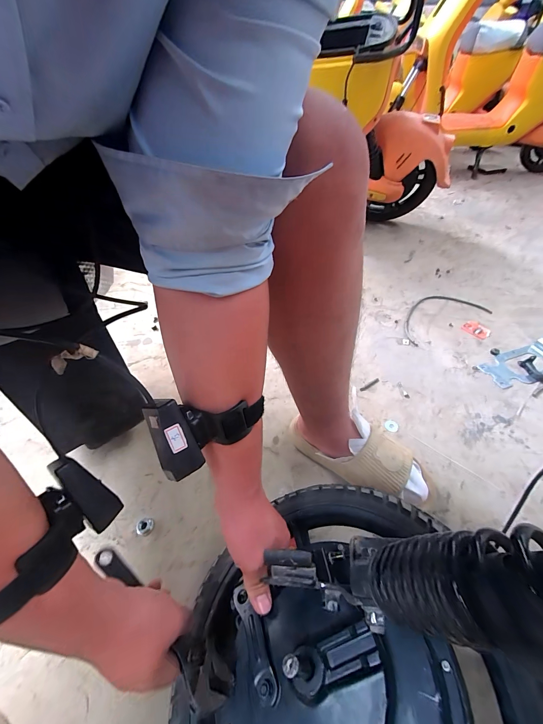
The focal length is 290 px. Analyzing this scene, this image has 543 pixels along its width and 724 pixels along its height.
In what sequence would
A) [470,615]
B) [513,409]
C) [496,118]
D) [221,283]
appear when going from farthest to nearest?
1. [496,118]
2. [513,409]
3. [221,283]
4. [470,615]

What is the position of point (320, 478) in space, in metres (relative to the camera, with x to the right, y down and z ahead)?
(0.094, 0.222, 0.558)

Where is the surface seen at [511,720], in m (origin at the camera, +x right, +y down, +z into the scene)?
(0.192, 0.286, 0.233)

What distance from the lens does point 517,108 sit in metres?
1.559

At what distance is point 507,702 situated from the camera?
24.2 centimetres

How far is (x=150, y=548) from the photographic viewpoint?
1.549 ft

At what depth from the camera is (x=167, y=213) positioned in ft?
0.616

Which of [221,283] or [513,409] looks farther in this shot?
[513,409]

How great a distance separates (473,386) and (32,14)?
86.6cm

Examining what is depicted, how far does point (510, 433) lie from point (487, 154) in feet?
7.678

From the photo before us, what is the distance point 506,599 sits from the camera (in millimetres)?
124

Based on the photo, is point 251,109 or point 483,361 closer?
point 251,109

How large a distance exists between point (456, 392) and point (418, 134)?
0.951 meters

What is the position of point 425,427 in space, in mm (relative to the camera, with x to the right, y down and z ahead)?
(338, 143, 640)

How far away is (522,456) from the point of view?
594 mm

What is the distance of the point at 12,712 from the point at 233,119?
0.656m

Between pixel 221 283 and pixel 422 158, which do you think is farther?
pixel 422 158

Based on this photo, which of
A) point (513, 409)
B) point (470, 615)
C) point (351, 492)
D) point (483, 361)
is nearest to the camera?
point (470, 615)

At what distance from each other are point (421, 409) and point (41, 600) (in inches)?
27.14

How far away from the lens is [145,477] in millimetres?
551

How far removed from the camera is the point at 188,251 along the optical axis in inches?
8.32

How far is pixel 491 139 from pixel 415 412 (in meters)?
1.984

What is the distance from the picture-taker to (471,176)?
1.763 meters
